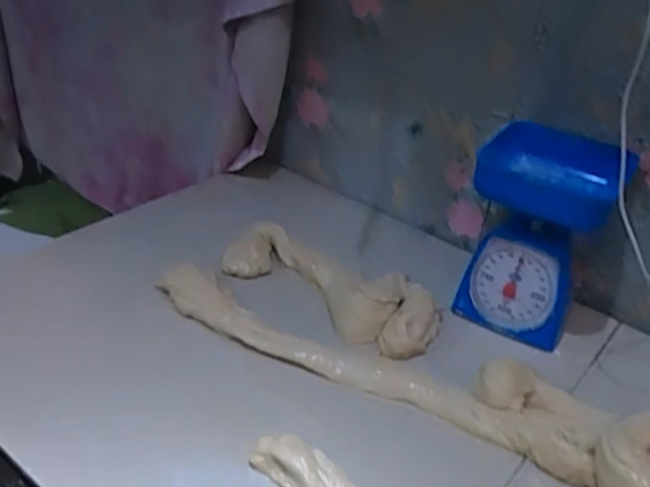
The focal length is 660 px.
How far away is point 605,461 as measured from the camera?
1.806 ft

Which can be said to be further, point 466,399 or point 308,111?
point 308,111

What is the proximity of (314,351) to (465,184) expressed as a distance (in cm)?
33.1

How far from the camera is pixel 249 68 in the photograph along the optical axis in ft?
3.204

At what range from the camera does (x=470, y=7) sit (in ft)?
2.662

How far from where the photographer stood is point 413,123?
2.899 ft

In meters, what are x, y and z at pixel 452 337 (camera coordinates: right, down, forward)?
(0.151, 0.112, 0.787)

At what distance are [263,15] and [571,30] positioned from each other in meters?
0.394

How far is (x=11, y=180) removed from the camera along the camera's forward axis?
6.693 feet

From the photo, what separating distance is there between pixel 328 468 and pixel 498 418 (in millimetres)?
176

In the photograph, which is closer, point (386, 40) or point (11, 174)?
point (386, 40)

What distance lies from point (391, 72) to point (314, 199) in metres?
0.237

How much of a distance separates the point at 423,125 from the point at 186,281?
14.65 inches

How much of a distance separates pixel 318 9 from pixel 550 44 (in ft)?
0.900

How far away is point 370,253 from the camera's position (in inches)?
35.11

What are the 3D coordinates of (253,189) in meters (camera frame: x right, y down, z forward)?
(-0.115, -0.087, 1.063)

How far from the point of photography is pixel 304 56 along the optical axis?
87.6 cm

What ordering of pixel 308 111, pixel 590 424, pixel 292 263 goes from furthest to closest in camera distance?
pixel 308 111 > pixel 292 263 > pixel 590 424

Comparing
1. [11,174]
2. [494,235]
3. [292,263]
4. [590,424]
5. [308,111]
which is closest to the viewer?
[590,424]

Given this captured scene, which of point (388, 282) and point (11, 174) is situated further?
point (11, 174)

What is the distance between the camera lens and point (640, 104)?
0.678 m

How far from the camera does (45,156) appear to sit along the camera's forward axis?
1.872 meters

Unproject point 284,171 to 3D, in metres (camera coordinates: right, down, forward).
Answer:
(-0.066, -0.116, 1.063)
